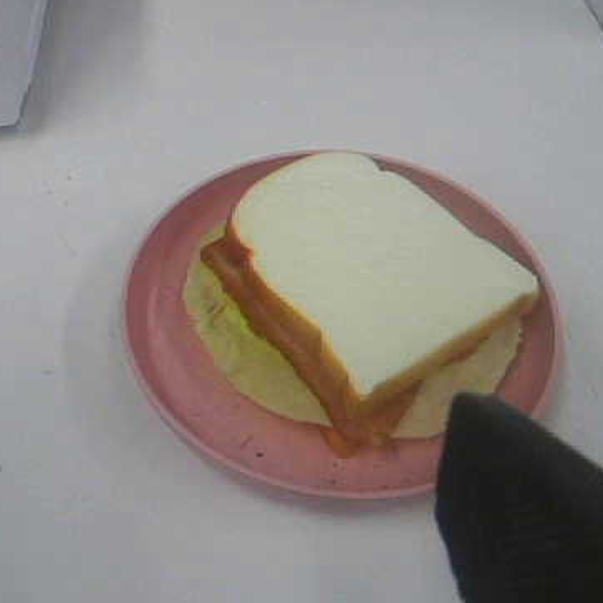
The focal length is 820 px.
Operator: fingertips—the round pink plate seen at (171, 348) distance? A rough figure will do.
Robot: approx. 31 cm
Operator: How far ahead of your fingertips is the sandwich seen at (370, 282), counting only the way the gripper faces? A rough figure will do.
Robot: approx. 25 cm
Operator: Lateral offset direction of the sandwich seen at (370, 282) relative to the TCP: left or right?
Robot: right
